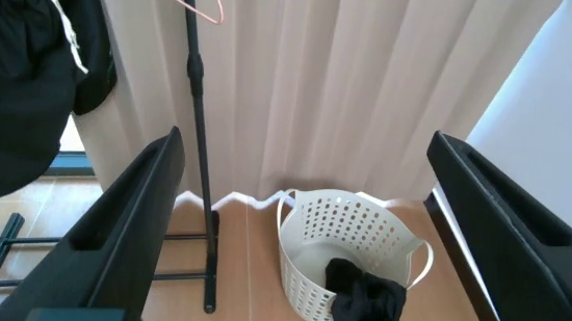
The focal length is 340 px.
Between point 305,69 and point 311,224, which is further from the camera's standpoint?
point 311,224

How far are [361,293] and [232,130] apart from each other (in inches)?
26.55

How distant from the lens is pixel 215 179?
4.470 feet

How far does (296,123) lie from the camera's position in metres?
1.176

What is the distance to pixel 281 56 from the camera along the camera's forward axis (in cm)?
97.6

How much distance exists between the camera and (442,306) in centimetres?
123.4

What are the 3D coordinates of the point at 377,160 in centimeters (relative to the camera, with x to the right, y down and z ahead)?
(36.3, 0.1, 134.0)

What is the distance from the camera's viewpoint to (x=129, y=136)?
3.834 feet

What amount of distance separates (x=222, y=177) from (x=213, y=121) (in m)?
0.296

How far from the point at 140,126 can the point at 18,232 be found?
0.645m

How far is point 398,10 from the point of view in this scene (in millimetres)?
888

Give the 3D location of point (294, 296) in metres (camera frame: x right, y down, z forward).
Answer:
(0.028, 0.444, 1.083)

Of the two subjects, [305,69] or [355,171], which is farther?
[355,171]

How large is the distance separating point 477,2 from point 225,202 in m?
1.146

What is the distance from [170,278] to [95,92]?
2.312 ft

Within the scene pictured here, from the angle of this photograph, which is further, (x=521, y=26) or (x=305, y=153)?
(x=305, y=153)

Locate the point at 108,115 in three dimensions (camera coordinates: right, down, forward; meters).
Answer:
(-0.588, -0.148, 1.091)

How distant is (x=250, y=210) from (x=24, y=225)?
2.855ft

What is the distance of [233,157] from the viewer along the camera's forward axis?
4.227 ft

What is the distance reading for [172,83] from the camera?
1.043 metres

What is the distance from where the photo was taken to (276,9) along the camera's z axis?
0.871 metres
